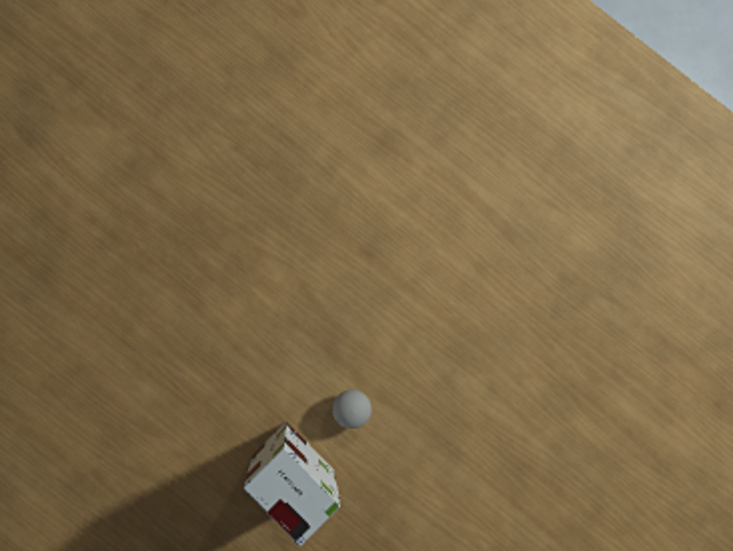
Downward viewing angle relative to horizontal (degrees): 85
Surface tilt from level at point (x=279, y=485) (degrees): 0
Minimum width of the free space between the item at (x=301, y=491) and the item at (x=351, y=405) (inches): 1.5
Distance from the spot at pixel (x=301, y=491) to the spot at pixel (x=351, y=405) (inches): 5.4
